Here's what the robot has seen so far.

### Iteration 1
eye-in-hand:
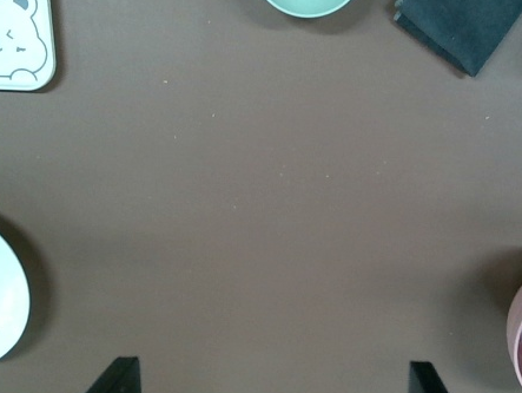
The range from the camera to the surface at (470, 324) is 57 cm.
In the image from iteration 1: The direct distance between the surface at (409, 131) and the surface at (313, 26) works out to 16 cm.
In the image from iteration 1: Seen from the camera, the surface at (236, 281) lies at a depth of 59 cm.

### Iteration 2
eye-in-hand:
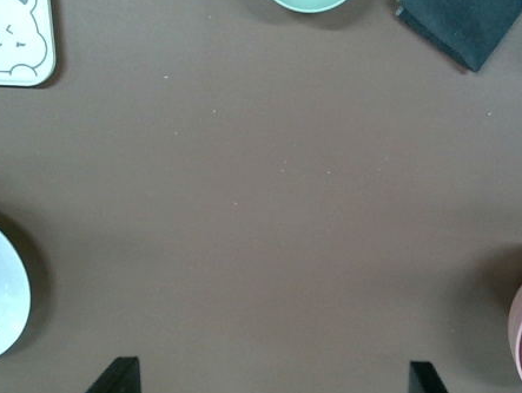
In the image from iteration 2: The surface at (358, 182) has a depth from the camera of 54 cm.
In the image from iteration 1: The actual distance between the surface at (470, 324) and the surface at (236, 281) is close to 31 cm.

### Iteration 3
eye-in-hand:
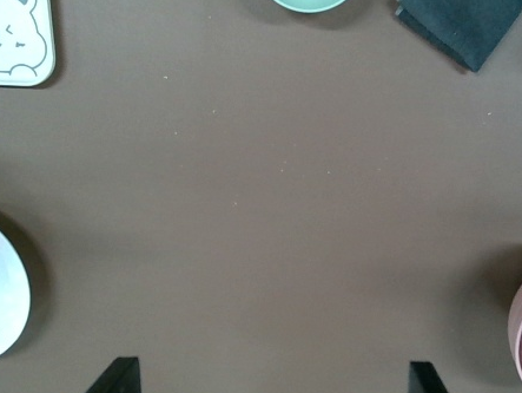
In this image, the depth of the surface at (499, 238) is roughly 54 cm.

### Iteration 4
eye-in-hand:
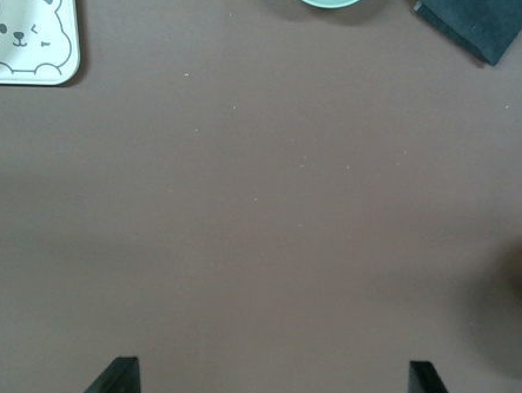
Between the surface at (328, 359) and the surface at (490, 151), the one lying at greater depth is the surface at (328, 359).

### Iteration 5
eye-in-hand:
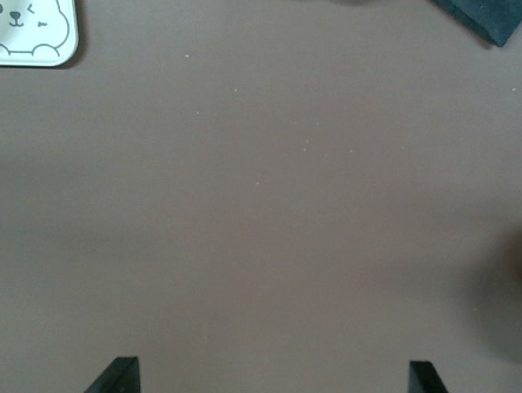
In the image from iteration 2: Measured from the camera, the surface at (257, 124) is 54 cm away.
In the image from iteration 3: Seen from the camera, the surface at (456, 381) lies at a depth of 59 cm.
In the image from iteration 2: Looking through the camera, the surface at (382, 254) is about 56 cm away.
